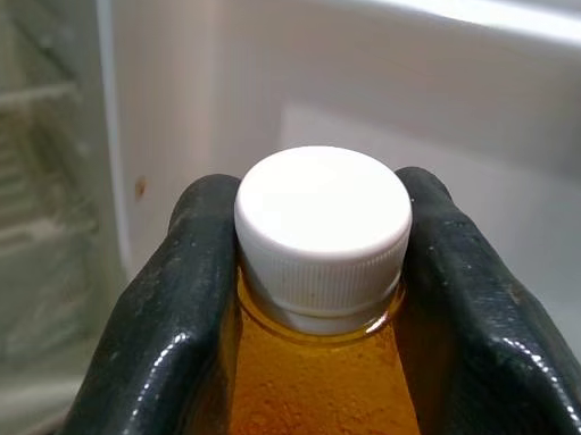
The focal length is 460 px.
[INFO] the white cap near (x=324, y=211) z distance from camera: 7 cm
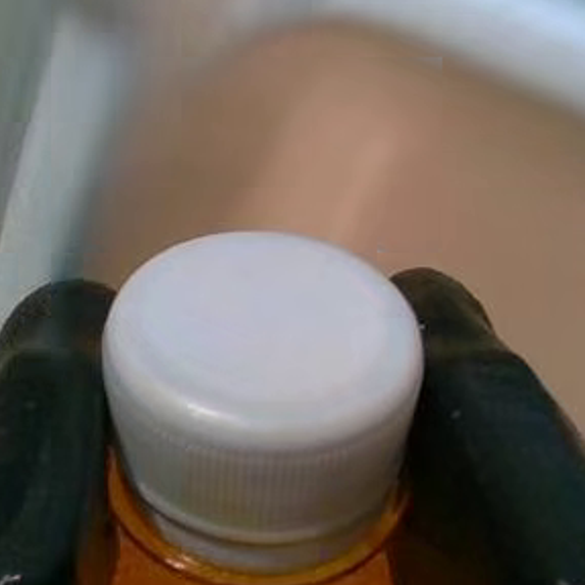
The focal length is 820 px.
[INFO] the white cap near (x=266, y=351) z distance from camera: 7 cm
